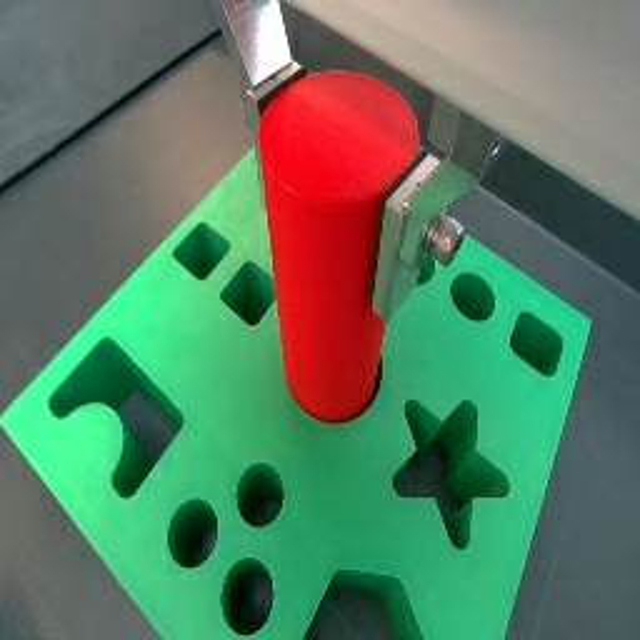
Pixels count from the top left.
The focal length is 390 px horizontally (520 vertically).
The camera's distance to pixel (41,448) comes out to 182 millimetres.
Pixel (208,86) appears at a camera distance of 375 millimetres.
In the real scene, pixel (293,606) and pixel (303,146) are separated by 135 millimetres, point to point.
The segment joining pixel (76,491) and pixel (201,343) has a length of 76 millimetres.
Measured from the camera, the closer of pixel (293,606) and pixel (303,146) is pixel (303,146).
